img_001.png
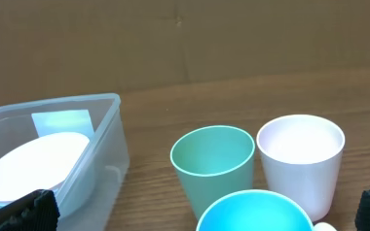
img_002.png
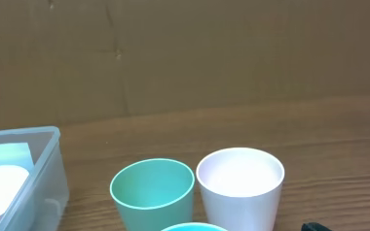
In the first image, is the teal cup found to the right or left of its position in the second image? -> right
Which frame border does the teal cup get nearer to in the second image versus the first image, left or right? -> left
